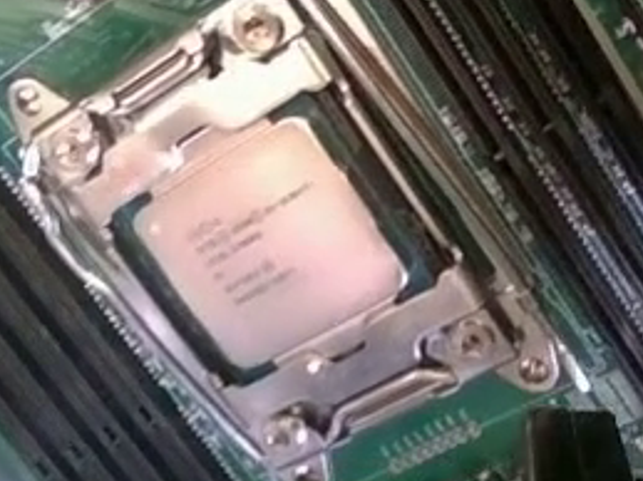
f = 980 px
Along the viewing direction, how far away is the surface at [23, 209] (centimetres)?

It's roughly 21.0 cm from the lens.

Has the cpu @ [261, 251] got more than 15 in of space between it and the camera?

No.

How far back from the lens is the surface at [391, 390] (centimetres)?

About 19.4 cm.

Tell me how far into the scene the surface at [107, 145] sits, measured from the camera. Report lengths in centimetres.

It's roughly 19.1 cm from the lens.

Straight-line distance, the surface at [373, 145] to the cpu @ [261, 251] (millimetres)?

roughly 30 mm

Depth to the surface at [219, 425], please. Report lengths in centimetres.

It's about 21.6 cm away.

